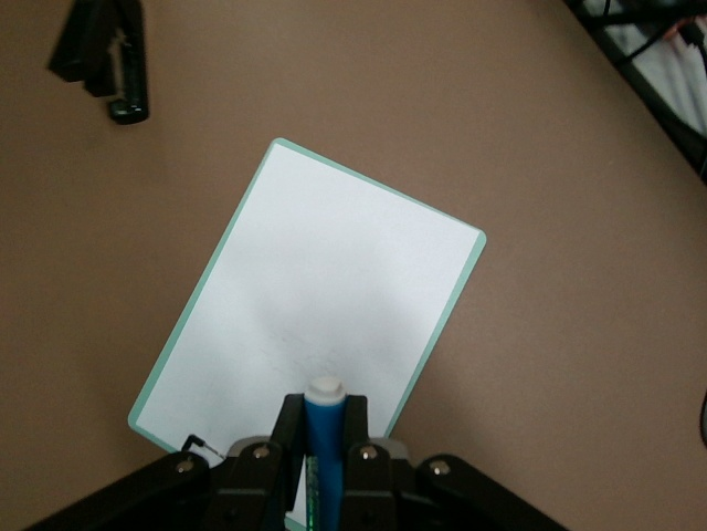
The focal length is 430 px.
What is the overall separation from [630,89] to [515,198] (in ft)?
0.46

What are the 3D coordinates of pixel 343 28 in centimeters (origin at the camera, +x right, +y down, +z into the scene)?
(-1.3, -23.6, 41.9)

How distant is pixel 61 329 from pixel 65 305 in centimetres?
2.3

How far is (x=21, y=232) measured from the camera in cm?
44.2

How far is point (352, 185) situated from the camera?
39.8 cm

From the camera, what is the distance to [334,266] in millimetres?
392

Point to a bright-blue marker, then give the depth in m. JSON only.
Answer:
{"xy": [325, 443], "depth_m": 0.149}

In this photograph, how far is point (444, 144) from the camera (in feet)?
1.29

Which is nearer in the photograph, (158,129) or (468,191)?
(468,191)

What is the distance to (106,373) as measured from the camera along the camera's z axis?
0.41 meters

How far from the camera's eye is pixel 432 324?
374mm

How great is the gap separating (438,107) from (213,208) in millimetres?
234

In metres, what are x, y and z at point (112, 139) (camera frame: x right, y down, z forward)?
(-0.253, -0.132, 0.440)

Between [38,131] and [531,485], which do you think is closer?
[531,485]

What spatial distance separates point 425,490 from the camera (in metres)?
0.11

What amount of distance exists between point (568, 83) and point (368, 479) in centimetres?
40.0

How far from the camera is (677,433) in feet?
1.11

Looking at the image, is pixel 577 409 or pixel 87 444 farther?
pixel 87 444
